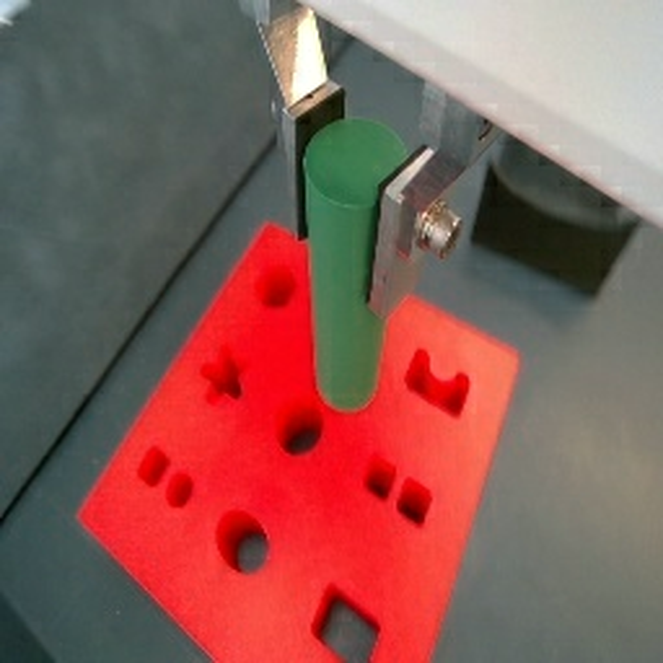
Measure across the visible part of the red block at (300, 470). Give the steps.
True span ~ 22.8 cm
Endpoints: (154, 396), (461, 553)
Span in pixels = sqrt((461 - 154)**2 + (553 - 396)**2) = 345 px
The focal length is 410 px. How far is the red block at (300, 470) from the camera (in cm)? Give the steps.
Depth = focal length * true span / span in pixels = 410 * 22.8 / 345 = 27.1 cm
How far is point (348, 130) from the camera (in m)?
0.133
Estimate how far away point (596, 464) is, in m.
0.307
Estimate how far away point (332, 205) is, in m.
0.120
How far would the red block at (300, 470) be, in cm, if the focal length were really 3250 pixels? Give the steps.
Depth = focal length * true span / span in pixels = 3250 * 22.8 / 345 = 214.8 cm
